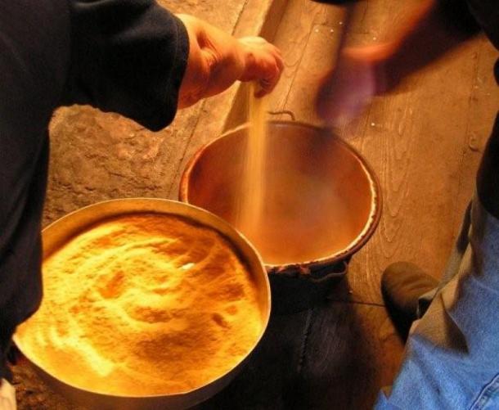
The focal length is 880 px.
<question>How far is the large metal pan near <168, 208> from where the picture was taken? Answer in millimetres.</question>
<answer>1445mm</answer>
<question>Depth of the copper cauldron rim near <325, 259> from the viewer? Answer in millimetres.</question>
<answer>1547mm</answer>
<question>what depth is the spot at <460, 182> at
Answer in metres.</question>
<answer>2.127m</answer>
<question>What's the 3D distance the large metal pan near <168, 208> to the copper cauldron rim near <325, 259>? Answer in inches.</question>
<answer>11.8in</answer>
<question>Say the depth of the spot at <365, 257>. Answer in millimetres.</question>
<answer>1956mm</answer>
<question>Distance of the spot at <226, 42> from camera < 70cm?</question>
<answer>nope</answer>
